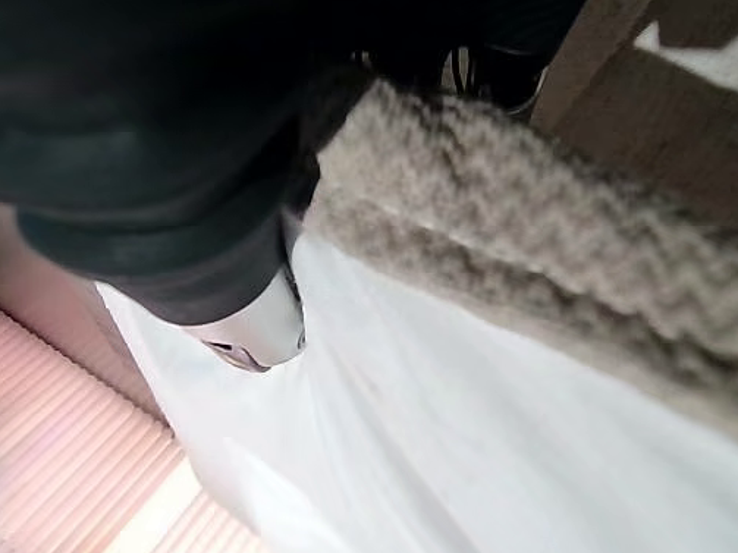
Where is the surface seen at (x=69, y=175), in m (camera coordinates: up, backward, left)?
(0.017, -0.076, 0.050)

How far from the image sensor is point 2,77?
62 mm

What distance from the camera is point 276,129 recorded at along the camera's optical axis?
91mm

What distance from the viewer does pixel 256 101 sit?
0.279ft

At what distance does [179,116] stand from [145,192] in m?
0.015

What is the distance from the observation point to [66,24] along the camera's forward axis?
6.2cm

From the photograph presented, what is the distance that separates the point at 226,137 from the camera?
0.273ft

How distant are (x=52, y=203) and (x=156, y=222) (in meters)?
0.017

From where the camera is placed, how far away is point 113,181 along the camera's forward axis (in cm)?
7.8

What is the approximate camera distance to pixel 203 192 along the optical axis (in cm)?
8.7

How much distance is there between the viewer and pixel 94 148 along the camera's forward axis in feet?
0.244

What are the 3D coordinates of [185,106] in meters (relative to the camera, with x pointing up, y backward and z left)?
(0.028, -0.076, 0.030)
